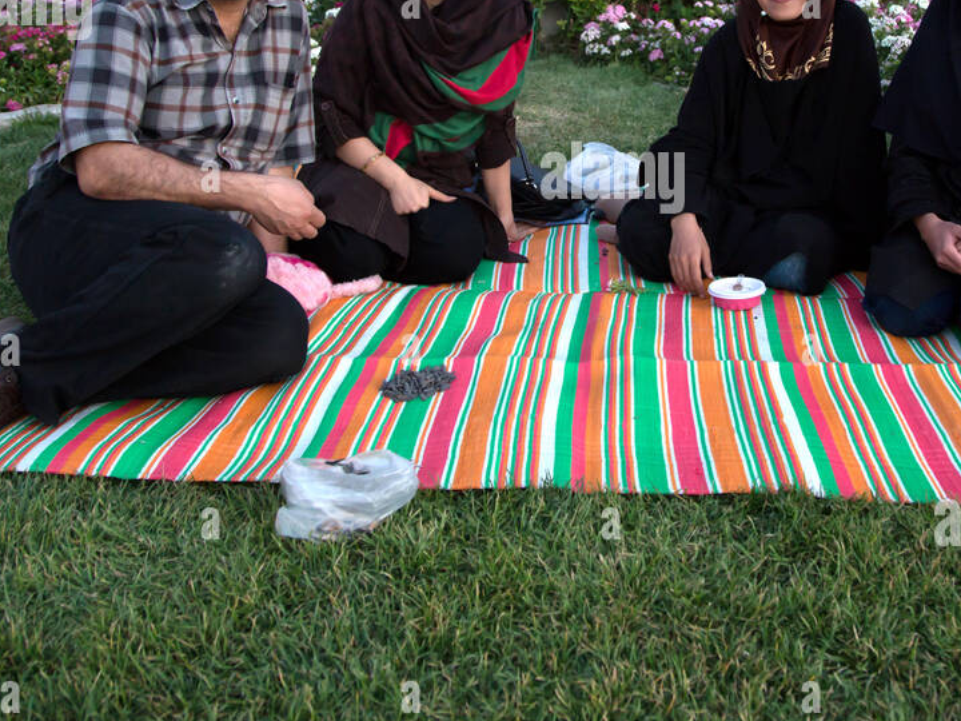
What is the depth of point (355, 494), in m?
2.008
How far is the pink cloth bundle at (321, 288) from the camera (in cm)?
300.8
